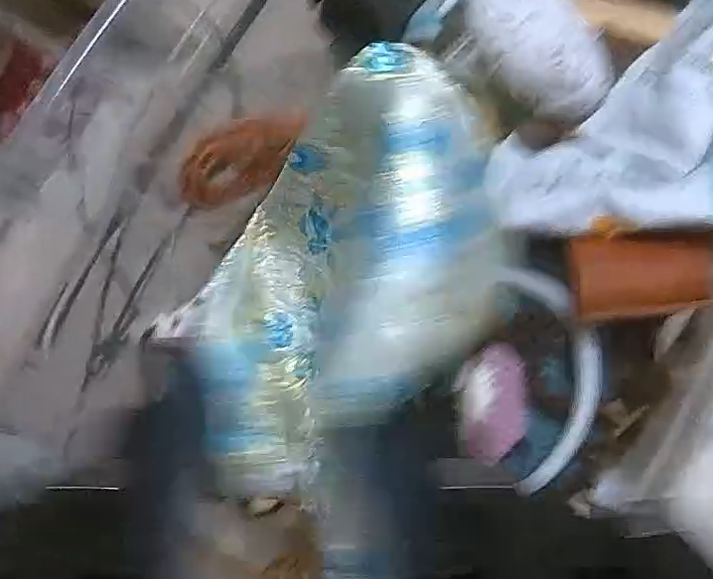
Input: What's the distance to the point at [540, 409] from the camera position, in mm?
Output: 189
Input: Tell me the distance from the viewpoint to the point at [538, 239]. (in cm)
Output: 20.0
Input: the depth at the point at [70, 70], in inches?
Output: 8.6
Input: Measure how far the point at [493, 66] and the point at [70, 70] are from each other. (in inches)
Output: 7.3
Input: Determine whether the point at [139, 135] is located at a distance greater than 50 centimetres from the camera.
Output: no
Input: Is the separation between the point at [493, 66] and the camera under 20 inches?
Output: yes
